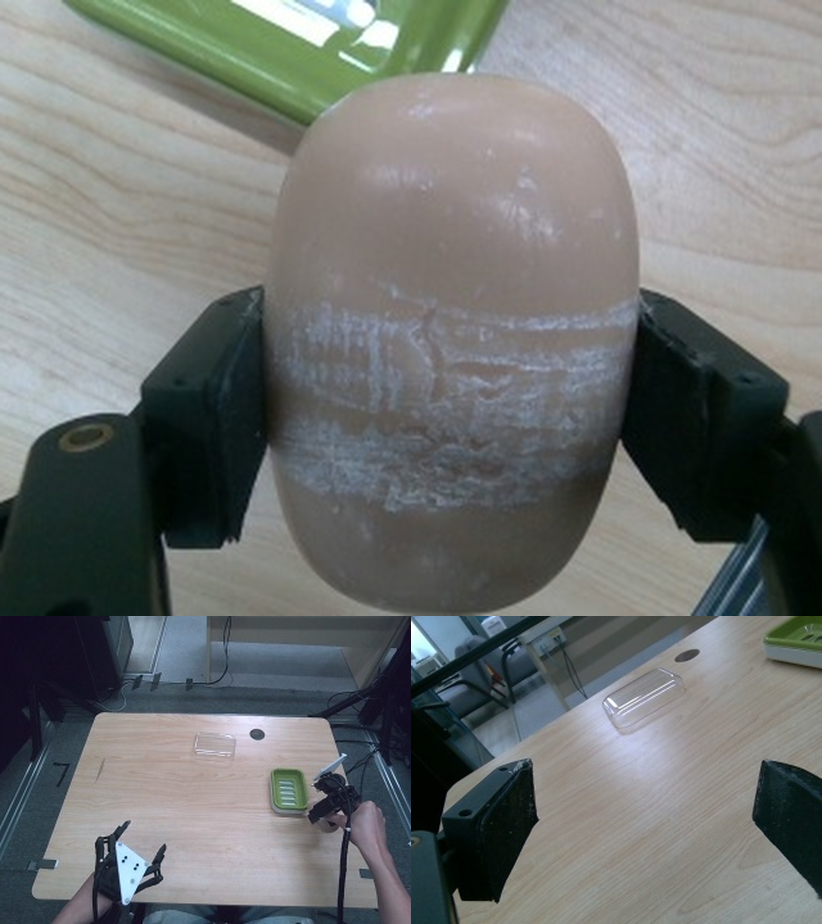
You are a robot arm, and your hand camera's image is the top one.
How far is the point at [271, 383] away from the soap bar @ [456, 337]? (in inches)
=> 1
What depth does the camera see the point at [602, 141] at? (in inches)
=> 3
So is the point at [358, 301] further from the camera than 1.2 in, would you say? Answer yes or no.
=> yes
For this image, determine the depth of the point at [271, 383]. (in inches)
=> 3
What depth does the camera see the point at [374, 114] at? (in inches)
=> 3
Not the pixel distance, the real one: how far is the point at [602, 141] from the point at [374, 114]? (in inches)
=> 1
